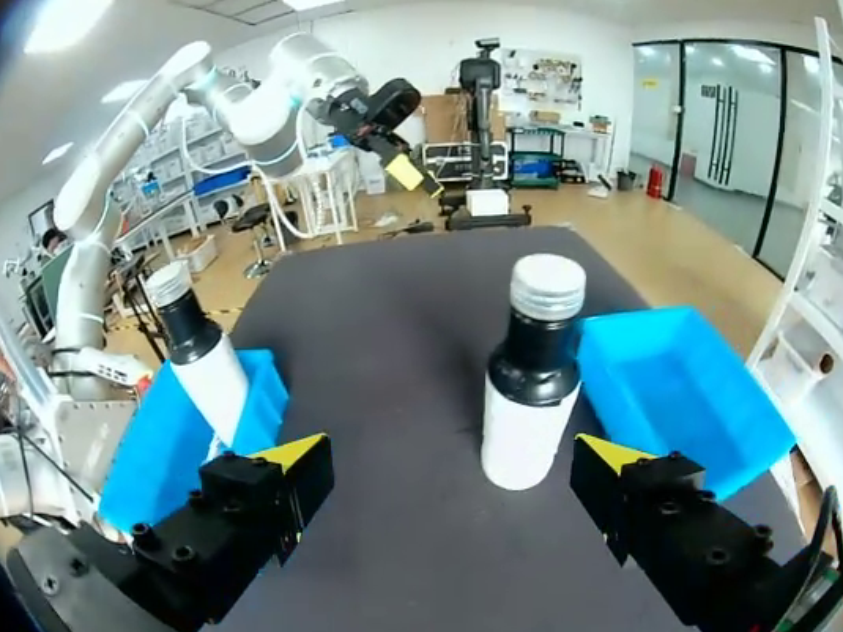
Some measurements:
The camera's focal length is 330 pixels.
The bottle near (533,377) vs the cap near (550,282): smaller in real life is the cap.
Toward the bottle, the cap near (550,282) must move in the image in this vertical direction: down.
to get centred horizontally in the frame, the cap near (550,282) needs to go left.
